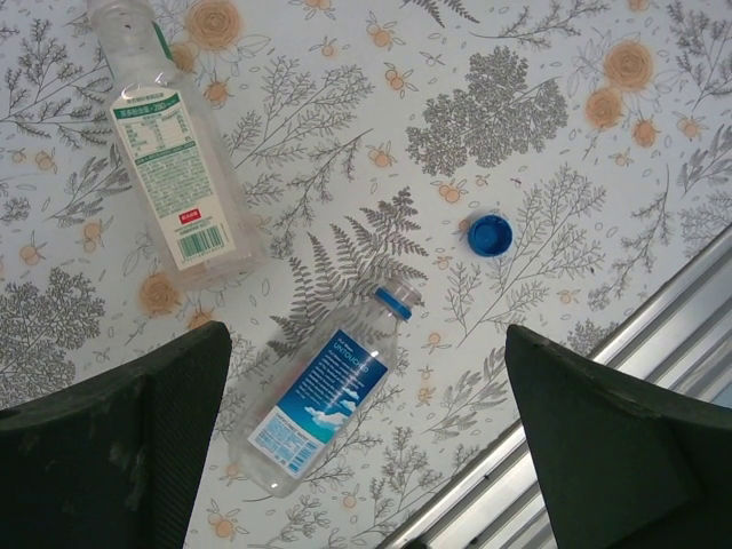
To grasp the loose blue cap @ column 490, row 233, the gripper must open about 3.4cm.
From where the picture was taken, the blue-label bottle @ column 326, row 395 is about 27.7cm away.
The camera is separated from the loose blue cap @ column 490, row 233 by 34.1cm.
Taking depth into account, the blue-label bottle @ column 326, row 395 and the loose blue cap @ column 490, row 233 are 17.2cm apart.
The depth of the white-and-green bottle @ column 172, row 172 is 27.1cm.
